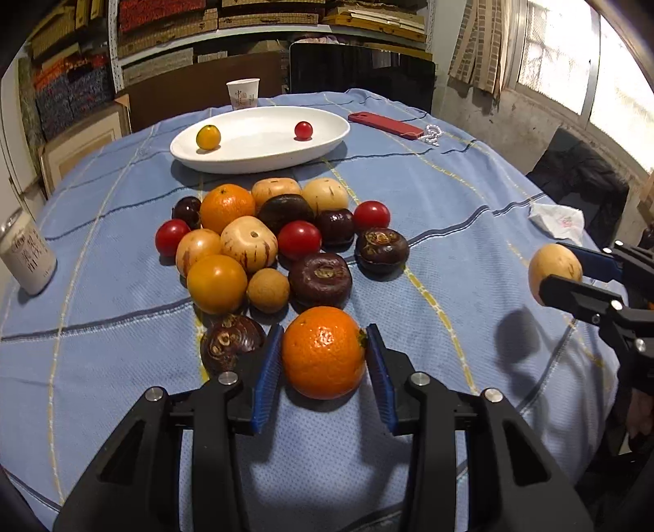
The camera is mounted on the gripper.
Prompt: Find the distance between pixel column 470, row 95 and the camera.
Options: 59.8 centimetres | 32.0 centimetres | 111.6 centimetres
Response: 111.6 centimetres

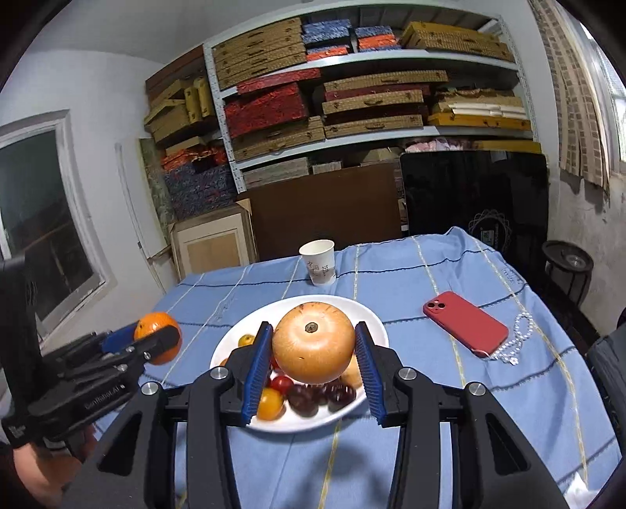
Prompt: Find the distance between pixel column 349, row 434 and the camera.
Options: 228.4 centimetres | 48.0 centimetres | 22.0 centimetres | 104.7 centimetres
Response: 22.0 centimetres

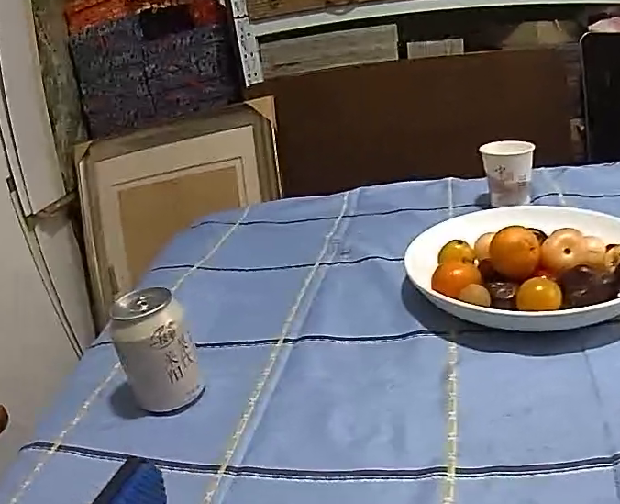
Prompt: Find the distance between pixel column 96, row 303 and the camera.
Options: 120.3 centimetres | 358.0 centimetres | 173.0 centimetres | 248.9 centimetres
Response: 173.0 centimetres

